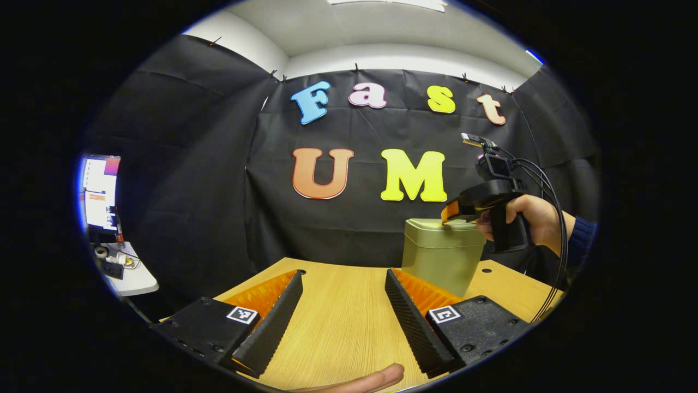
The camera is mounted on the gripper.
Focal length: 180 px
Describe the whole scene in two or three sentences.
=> A wooden table stands in front of black cloth hung around the walls, with large colourful letters fixed to it. On the right, a hand holds a black handheld device with cables beside a green container, and two gripper jaws reach in from the bottom. A lit screen and part of a white table can be seen on the left.
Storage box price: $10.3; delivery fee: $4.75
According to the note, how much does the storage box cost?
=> $10.3
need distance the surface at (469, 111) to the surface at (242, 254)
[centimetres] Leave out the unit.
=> 168.1
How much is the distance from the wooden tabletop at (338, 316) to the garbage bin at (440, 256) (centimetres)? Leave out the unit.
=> 31.1
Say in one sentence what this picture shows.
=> A fisheye view shows a gripper's two jaws over a wooden table, with a hand holding another black device near a green container and colourful letters on a black backdrop.
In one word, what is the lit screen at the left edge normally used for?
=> Viewing
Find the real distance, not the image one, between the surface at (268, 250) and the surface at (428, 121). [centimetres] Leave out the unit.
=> 125.6
